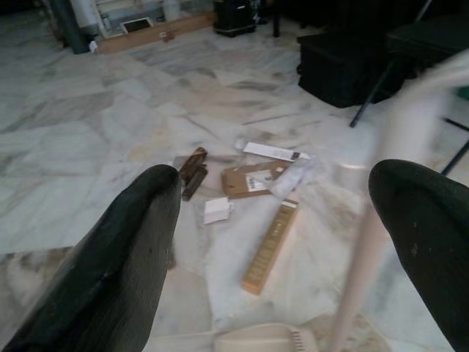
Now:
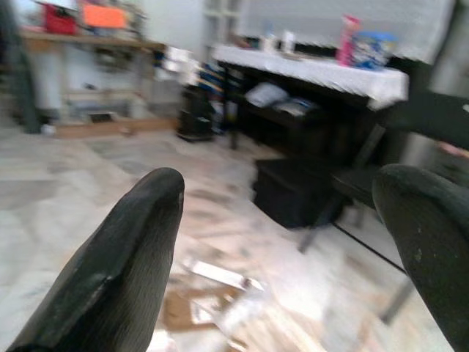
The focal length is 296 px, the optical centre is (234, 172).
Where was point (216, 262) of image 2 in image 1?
[266, 142]
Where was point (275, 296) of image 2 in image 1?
[325, 166]
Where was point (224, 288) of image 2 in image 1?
[275, 162]
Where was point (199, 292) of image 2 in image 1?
[252, 167]
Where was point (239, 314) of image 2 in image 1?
[290, 181]
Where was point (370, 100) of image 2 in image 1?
out of view
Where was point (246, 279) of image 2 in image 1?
[295, 153]
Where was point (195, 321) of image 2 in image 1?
[250, 189]
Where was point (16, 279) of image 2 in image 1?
[100, 170]
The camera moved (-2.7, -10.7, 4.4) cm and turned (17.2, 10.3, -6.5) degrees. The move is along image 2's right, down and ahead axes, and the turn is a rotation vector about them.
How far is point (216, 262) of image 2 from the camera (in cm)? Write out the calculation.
In image 1: (266, 142)
Lens distortion: small
With the camera's turn undone = (266, 142) rotated by (-17.2, -10.3, 6.5) degrees = (211, 233)
Shift in y = 233 - 262 = -29 px
Pixels from centre = 233 - 172 = 61 px
Depth = (focal length × move down - pixels from centre × move ahead) / shift = (296 × (-10.7) - 61 × 4.4) / (-29) = (-3167.2 - 268.4) / (-29) = -3435.6 / (-29) = 118.5 cm
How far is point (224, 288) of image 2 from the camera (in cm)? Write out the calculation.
In image 1: (275, 162)
Lens distortion: small
With the camera's turn undone = (275, 162) rotated by (-17.2, -10.3, 6.5) degrees = (217, 254)
Shift in y = 254 - 288 = -34 px
Pixels from centre = 254 - 172 = 82 px
Depth = (focal length × move down - pixels from centre × move ahead) / shift = (296 × (-10.7) - 82 × 4.4) / (-34) = (-3167.2 - 360.8) / (-34) = -3528 / (-34) = 103.8 cm
